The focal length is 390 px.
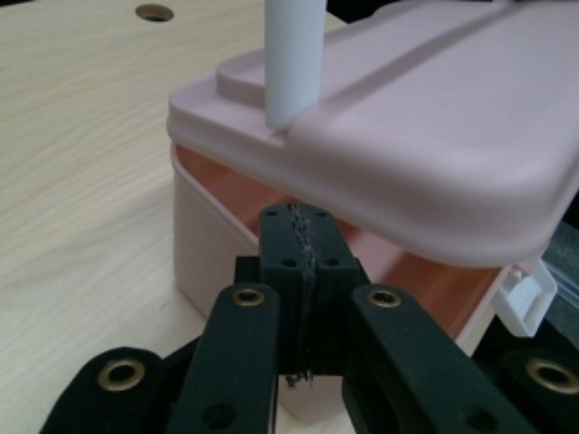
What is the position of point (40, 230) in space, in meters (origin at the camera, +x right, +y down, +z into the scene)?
(-0.184, 0.010, 0.276)

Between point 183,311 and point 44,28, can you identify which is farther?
point 44,28

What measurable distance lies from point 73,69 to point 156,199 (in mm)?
197

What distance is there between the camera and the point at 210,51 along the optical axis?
0.48 m

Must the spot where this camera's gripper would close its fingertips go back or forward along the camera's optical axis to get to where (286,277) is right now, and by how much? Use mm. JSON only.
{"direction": "back", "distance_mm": 32}

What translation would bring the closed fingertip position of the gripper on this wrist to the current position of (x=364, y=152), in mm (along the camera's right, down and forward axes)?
(22, -27, 8)

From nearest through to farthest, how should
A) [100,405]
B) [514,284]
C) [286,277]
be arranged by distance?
[100,405]
[286,277]
[514,284]

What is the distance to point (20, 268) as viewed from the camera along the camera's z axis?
25.5 cm

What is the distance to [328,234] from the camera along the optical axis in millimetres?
96

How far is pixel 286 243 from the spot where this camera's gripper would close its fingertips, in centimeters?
2.2

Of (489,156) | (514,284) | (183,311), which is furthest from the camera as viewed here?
(183,311)

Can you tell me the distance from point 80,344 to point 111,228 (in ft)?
0.30

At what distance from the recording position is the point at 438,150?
4.59 inches

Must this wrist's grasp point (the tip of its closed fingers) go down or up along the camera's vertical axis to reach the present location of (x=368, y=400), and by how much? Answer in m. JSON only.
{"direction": "down", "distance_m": 0.026}

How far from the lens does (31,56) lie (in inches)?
15.36

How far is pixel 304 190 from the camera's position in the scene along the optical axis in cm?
12.5

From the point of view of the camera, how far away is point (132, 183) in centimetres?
32.3

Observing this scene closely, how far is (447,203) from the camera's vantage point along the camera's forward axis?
0.11 meters

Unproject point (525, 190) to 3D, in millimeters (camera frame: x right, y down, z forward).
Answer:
(64, -7, 111)

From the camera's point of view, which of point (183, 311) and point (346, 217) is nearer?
point (346, 217)

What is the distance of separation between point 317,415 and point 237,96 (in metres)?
0.18

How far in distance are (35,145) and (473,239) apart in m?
0.35

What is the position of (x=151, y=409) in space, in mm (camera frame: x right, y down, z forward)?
(-19, 27, 52)

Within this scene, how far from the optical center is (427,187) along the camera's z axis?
0.12 m

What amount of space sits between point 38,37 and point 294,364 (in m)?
0.49

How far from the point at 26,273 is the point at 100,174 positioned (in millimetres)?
102
